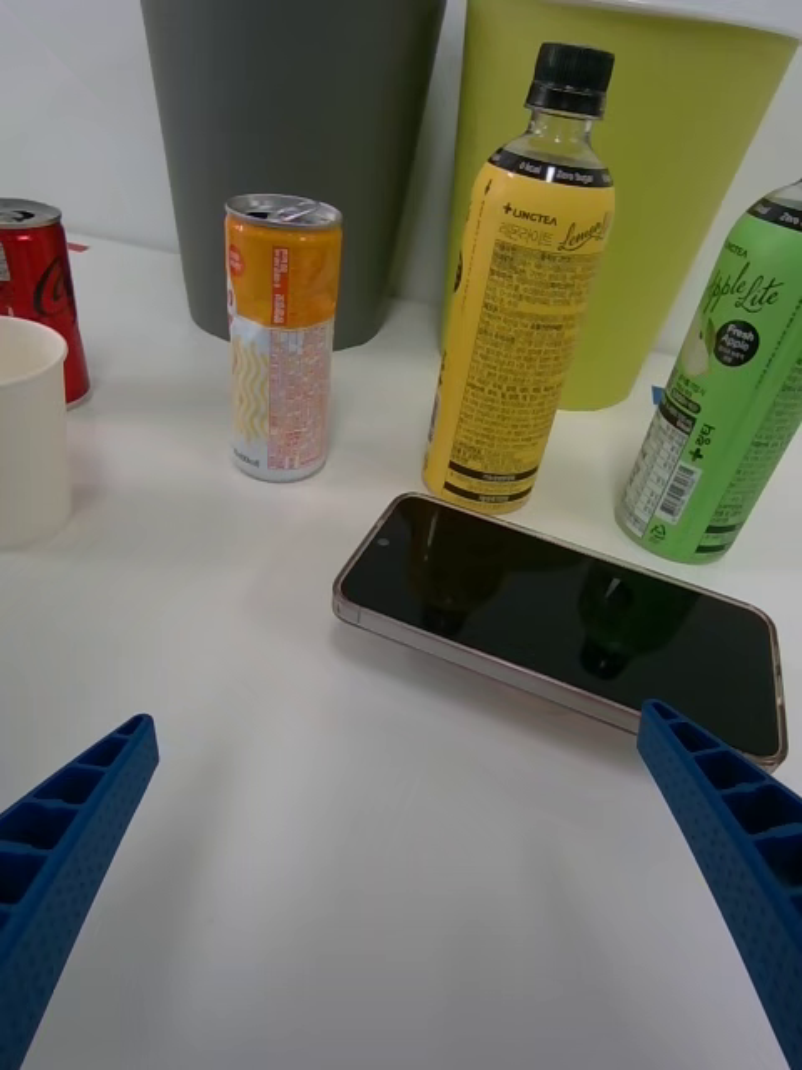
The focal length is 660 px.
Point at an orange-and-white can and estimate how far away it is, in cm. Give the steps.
Pixel: (281, 335)
Edges: (283, 196), (283, 482)
Span in the image = 482 - 196 = 286 px
Real span ≈ 13.9 cm
Distance from the camera = focal length × real span / span in the image = 660 × 13.9 / 286 = 32.1 cm
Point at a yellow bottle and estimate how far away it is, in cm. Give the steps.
Pixel: (517, 293)
Edges: (458, 262), (588, 292)
Span in the image = √((588 - 458)² + (292 - 262)²) = 133 px
Real span ≈ 6.0 cm
Distance from the camera = focal length × real span / span in the image = 660 × 6.0 / 133 = 29.8 cm
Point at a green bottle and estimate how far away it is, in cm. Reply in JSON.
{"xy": [714, 403], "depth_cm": 29.4}
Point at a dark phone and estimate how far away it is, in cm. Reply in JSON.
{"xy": [558, 624], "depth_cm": 24.2}
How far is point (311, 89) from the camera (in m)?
0.378
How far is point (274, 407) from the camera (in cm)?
32.5
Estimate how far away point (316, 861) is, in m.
0.200
